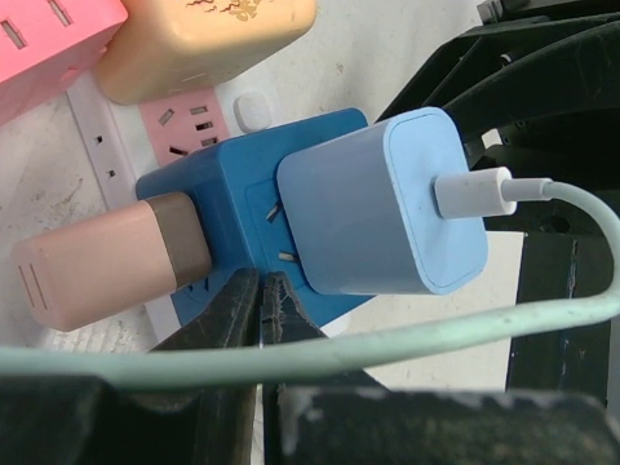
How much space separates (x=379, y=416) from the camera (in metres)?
0.033

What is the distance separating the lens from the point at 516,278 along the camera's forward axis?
1.294 ft

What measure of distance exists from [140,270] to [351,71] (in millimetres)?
207

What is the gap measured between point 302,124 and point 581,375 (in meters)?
0.369

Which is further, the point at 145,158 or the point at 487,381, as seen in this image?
the point at 487,381

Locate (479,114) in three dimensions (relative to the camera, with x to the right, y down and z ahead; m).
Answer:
(0.056, -0.039, 0.186)

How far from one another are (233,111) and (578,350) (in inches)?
13.51

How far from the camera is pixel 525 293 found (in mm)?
400

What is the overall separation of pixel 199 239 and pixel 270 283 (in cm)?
3.1

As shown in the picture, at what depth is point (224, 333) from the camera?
0.097 meters

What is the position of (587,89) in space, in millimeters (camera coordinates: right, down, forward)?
(77, -40, 159)

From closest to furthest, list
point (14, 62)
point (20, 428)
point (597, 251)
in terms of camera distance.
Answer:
point (20, 428) < point (14, 62) < point (597, 251)

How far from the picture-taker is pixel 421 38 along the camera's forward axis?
35.4 centimetres

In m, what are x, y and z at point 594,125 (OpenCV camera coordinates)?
(0.092, -0.035, 0.185)

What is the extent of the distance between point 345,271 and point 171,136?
0.094 metres

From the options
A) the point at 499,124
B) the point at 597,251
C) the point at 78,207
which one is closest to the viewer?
the point at 499,124

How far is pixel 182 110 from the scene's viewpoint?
20.2 cm

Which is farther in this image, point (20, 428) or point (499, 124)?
point (499, 124)

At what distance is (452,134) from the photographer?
0.135m

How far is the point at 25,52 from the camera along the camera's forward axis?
0.123 meters

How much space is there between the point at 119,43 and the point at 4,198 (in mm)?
78

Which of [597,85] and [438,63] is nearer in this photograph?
[597,85]

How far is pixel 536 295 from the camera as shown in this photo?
0.409 m
